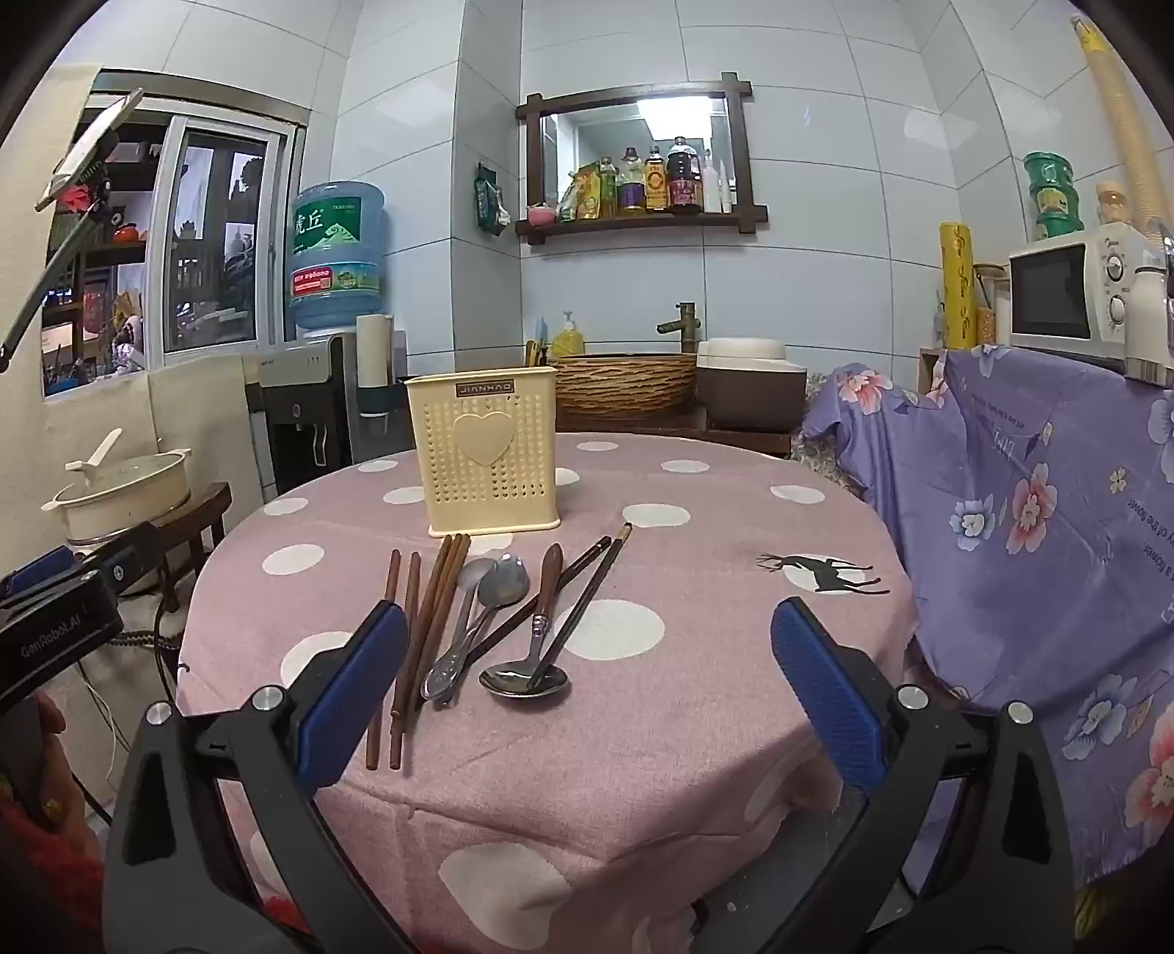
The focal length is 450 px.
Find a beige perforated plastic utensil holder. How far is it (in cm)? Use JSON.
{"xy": [483, 428], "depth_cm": 40.5}
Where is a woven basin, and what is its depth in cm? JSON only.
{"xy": [596, 385], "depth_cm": 96.9}
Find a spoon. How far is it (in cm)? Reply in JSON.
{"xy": [499, 584], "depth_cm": 31.9}
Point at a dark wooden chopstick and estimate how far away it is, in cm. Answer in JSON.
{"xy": [617, 544], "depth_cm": 39.1}
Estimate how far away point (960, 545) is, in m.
0.663
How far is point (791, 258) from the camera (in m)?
1.121
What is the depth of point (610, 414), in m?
0.997
